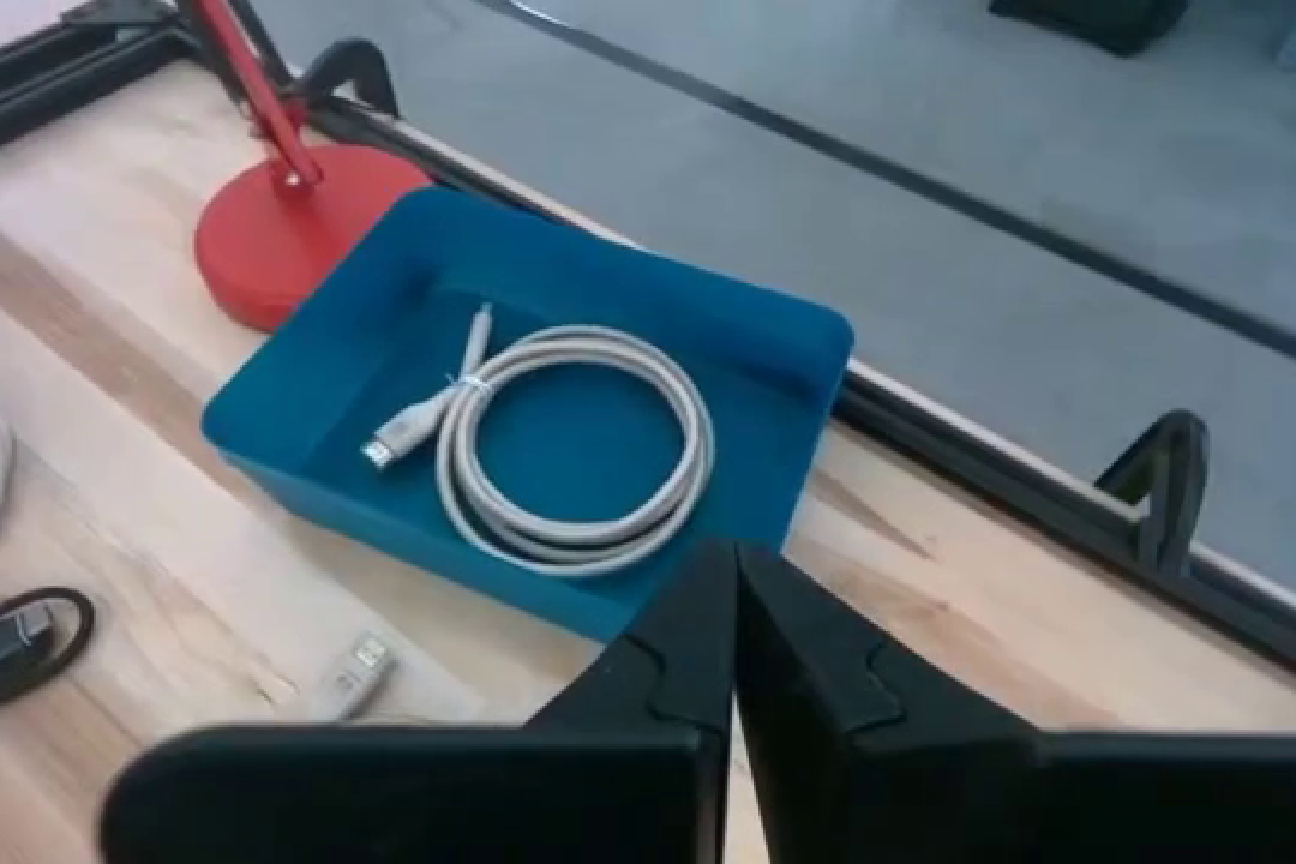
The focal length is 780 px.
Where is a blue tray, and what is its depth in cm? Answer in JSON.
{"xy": [579, 430], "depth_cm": 41.8}
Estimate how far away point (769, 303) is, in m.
0.40
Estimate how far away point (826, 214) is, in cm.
188.3
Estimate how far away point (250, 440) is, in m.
0.36
